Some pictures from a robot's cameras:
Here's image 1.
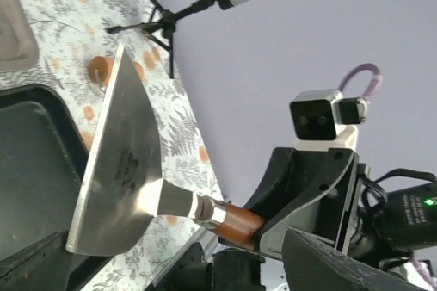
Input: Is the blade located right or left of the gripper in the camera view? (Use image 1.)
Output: left
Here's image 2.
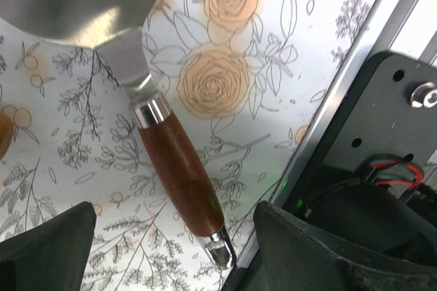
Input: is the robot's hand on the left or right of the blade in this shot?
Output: right
